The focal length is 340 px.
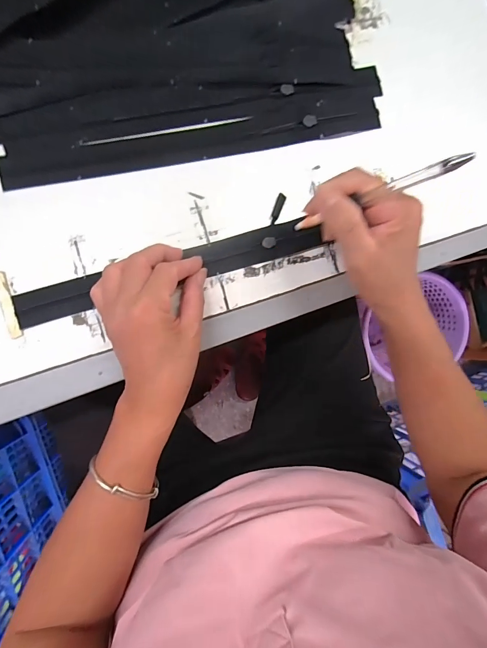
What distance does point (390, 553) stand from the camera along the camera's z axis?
0.23 m

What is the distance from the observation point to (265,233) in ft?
1.07

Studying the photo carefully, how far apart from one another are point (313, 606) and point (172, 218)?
1.026 feet

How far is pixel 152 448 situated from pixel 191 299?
128 millimetres

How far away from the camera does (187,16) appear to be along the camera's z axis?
30.4 centimetres

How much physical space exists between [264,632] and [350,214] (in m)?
0.28

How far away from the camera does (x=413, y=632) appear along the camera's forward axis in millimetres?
183

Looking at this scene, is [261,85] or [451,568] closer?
[451,568]

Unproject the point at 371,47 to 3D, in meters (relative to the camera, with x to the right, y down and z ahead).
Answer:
(0.128, -0.276, 0.341)

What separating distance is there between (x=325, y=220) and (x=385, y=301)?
82 mm

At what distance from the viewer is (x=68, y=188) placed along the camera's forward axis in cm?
30.9

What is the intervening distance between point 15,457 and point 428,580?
0.71 meters

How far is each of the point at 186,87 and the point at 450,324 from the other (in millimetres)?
828

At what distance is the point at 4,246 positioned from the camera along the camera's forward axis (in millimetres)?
297

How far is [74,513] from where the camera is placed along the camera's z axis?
28.1 centimetres

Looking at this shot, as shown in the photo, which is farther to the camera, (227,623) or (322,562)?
(322,562)

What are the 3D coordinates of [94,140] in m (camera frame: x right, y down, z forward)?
(-0.136, -0.167, 0.311)

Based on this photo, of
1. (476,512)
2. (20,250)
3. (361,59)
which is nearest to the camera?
(476,512)

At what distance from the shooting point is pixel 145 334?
0.25m

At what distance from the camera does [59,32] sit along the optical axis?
0.29 metres

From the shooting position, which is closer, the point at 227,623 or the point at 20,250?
the point at 227,623

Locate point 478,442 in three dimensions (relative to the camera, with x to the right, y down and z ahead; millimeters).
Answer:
(210, 106, 305)

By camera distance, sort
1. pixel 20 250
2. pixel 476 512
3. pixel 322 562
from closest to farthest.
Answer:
pixel 322 562 < pixel 476 512 < pixel 20 250
